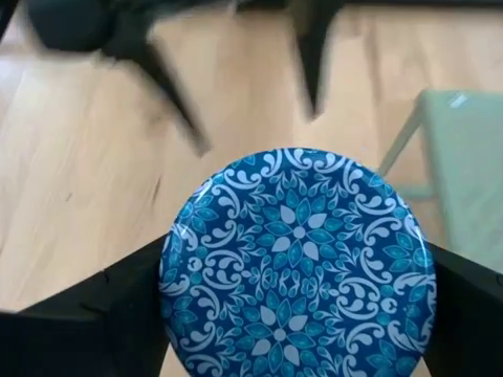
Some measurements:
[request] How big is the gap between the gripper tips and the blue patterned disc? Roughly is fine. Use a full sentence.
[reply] The blue patterned disc sits 3 centimeters from the gripper's fingertips.
